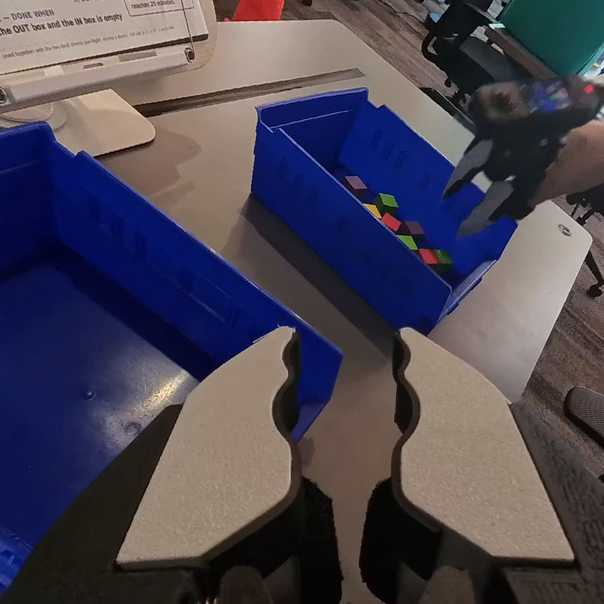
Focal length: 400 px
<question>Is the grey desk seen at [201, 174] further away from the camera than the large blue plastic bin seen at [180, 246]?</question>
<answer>yes</answer>
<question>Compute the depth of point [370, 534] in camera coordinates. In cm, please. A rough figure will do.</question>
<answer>Point [370, 534] sits about 31 centimeters away.</answer>
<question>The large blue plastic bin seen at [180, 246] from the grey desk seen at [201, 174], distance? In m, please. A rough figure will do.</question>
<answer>~0.23 meters</answer>
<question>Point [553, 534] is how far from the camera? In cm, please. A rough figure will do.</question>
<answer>It's roughly 6 centimeters from the lens.</answer>
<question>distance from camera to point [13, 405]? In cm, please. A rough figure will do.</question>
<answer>Depth: 31 centimeters.</answer>
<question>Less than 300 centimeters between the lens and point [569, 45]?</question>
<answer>yes</answer>
